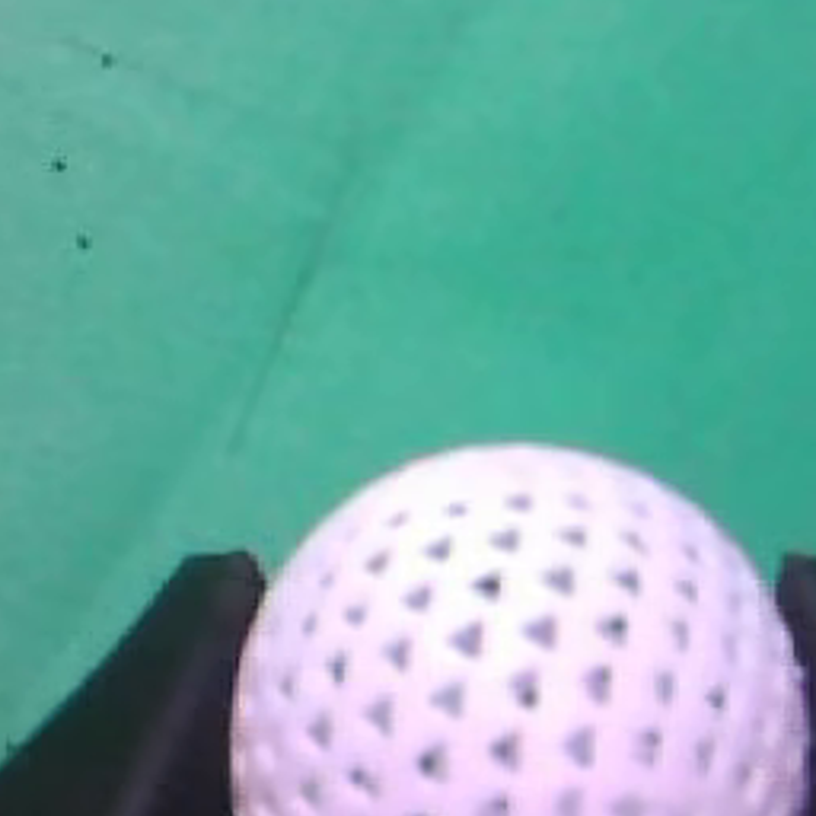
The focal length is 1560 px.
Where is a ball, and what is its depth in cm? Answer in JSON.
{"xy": [517, 715], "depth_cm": 9.2}
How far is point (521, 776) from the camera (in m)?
0.091
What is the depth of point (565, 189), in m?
0.140
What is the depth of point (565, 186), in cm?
14.0
